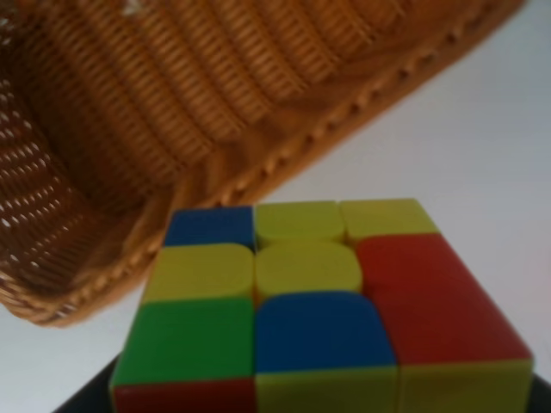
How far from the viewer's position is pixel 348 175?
318mm

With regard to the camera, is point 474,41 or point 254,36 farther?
point 254,36

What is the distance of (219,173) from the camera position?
0.257 metres

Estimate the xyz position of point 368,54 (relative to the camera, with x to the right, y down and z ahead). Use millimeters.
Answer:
(50, -79, 277)

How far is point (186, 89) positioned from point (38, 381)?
0.697ft

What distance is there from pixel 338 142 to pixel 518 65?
143 millimetres

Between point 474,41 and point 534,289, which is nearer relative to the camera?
point 474,41

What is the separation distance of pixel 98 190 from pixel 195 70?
90 millimetres

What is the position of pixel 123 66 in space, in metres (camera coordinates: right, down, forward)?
(-0.086, -0.078, 0.300)

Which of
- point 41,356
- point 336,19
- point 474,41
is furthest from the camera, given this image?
point 41,356

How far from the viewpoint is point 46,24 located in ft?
0.986

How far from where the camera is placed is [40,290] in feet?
0.803

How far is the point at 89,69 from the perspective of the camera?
0.302 meters

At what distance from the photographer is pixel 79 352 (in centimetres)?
34.0

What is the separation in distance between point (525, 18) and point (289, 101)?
142 millimetres

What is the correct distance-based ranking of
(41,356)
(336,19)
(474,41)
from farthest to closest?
(41,356)
(336,19)
(474,41)

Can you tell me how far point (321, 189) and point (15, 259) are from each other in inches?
6.70

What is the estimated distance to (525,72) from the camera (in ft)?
0.991

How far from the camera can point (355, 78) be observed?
24.3 cm

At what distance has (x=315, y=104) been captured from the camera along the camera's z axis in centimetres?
25.0

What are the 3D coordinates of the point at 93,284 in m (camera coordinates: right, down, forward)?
(-0.081, 0.036, 0.236)

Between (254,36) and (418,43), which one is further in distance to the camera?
(254,36)

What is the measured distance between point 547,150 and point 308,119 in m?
0.160
